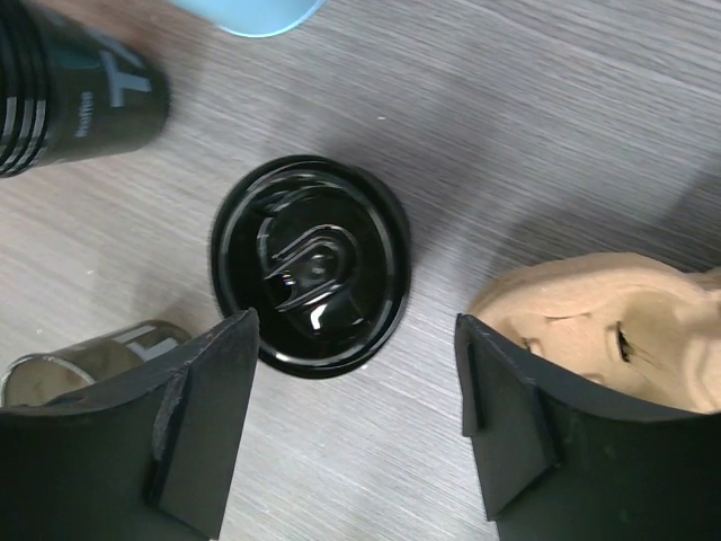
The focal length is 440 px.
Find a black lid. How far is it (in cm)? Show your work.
Position in the image: (311, 237)
Opposite edges: (310, 156), (310, 377)
Size in pixels = 377 - 156 = 221 px
Physical size ≈ 8.9 cm
Depth = focal length × physical size / size in pixels = 440 × 8.9 / 221 = 17.7 cm
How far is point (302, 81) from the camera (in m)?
0.251
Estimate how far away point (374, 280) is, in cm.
18.5
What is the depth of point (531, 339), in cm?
23.1
